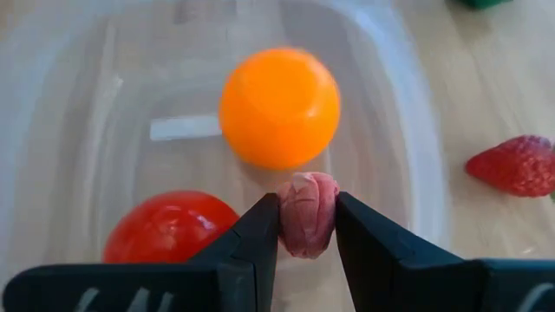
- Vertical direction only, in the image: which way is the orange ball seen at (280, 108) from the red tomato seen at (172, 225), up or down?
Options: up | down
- up
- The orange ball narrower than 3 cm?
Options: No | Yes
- No
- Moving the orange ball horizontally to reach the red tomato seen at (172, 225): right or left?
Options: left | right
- left
